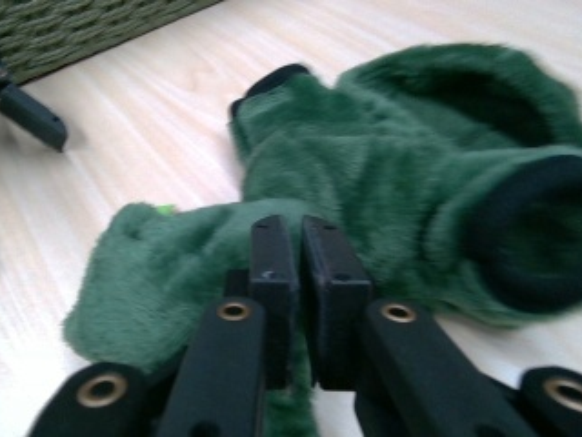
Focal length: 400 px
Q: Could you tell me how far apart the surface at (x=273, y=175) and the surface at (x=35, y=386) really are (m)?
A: 0.130
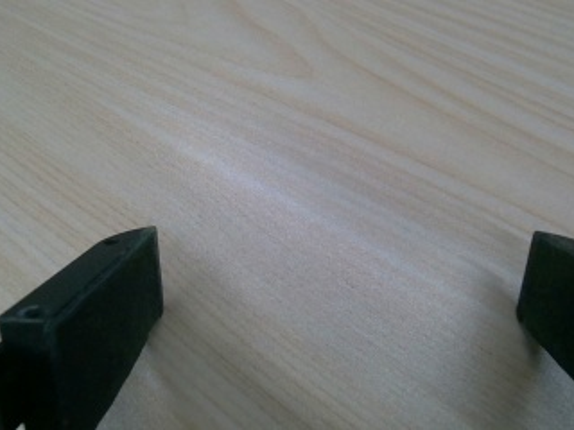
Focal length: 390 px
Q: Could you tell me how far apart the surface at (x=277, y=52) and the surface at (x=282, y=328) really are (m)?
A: 0.099
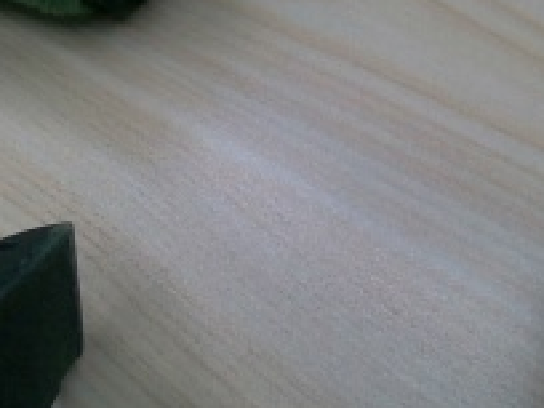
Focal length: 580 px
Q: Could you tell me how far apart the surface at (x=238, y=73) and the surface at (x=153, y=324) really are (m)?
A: 0.057
